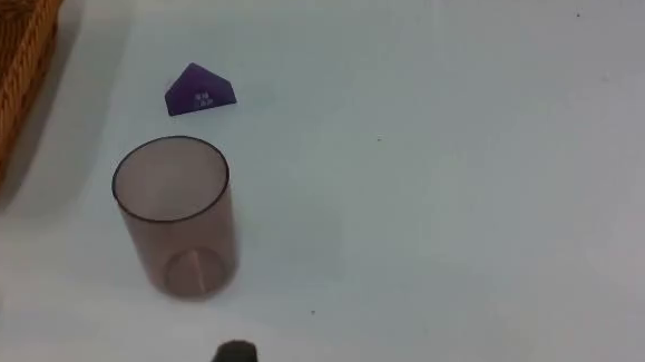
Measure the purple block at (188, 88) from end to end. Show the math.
Physical span: about 5.4 cm
Endpoints: (166, 93), (227, 80)
Span in pixels = sqrt((227 - 166)^2 + (93 - 80)^2) = 62 px
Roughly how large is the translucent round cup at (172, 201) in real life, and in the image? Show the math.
Physical span: about 10.7 cm
Endpoints: (167, 137), (180, 296)
Span in pixels = sqrt((180 - 167)^2 + (296 - 137)^2) = 160 px
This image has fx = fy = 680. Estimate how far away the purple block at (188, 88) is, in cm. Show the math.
Depth = focal length * physical span / span in pixels = 680 * 5.4 / 62 = 59.2 cm
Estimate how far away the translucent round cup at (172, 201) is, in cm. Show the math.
Depth = focal length * physical span / span in pixels = 680 * 10.7 / 160 = 45.5 cm
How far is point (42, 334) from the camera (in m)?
0.45
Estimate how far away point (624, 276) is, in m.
0.47
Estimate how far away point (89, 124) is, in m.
0.58
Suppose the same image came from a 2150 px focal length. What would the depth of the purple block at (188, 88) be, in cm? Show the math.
Depth = focal length * physical span / span in pixels = 2150 * 5.4 / 62 = 187.3 cm
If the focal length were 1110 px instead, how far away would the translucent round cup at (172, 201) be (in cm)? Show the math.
Depth = focal length * physical span / span in pixels = 1110 * 10.7 / 160 = 74.2 cm
